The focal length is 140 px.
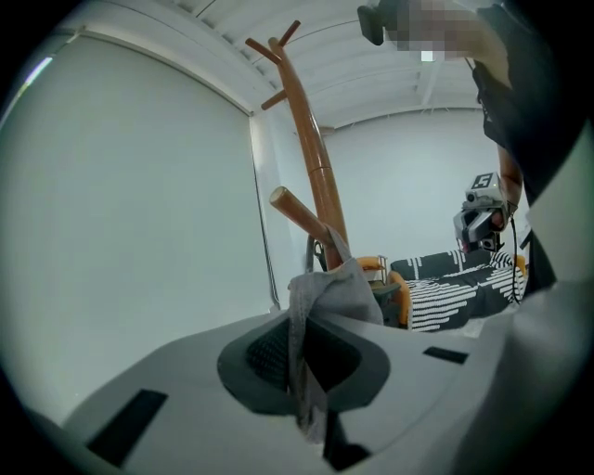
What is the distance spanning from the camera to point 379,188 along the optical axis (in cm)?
172.0

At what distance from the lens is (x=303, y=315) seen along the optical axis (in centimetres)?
9.5

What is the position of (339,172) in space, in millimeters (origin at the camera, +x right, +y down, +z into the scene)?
(633, -1007, 1941)

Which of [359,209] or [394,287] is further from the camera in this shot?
[359,209]

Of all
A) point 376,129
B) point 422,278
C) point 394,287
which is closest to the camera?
point 394,287

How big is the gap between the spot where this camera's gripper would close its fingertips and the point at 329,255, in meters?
0.060

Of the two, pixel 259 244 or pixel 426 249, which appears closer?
pixel 259 244

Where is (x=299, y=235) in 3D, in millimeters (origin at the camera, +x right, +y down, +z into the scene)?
(20, -33, 1267)

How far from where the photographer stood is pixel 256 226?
3.809 ft

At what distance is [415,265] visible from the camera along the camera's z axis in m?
1.459

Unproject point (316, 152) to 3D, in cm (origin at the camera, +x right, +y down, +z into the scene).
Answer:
(2.5, -11.2, 16.4)

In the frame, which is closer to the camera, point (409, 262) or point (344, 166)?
point (409, 262)

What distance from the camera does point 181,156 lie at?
0.609m

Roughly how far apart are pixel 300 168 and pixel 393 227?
147.5 cm

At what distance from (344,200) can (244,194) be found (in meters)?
1.428

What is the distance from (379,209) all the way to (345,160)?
88.7 cm

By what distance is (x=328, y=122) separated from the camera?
1782 mm

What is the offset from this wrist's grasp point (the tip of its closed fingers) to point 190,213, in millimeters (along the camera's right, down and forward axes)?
(-598, -192, 551)

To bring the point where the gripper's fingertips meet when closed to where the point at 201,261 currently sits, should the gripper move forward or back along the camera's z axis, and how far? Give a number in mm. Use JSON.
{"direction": "forward", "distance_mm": 576}

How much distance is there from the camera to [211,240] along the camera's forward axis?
0.763 metres

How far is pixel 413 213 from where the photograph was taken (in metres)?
1.540

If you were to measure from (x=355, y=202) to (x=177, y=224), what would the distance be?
6.512 ft

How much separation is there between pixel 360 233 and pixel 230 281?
5.654 ft

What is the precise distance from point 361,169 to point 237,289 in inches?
83.40

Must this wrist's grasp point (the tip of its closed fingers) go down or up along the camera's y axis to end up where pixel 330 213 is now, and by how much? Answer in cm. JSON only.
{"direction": "up", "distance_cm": 8.3}

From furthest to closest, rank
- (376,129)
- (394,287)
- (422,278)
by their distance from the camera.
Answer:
(376,129) > (422,278) > (394,287)

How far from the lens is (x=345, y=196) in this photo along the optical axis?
6.329ft
